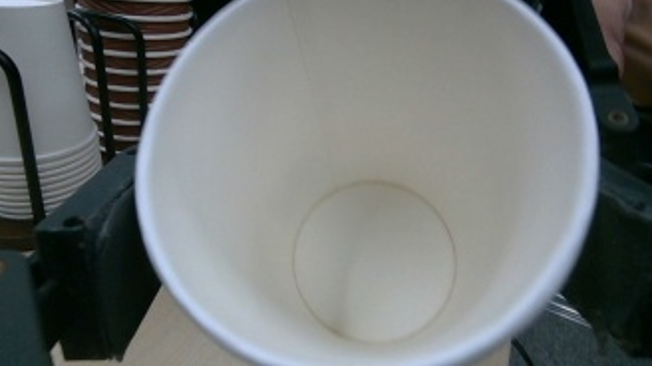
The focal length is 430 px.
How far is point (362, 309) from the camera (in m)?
0.110
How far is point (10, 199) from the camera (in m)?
0.267
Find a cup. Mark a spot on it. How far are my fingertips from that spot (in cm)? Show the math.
Where the fingertips would meet: pixel (352, 156), depth ~ 11.4 cm
Cup: pixel (362, 166), depth ~ 11.9 cm
Ahead = object depth - fingertip depth = 11.9 - 11.4 = 0.5 cm
Right of the fingertips ~ 0.3 cm
Down from the fingertips ~ 0.3 cm
Straight-line distance = sqrt(ahead**2 + right**2 + down**2) = sqrt(0.5**2 + 0.3**2 + 0.3**2) = 0.7 cm
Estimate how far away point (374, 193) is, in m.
0.123
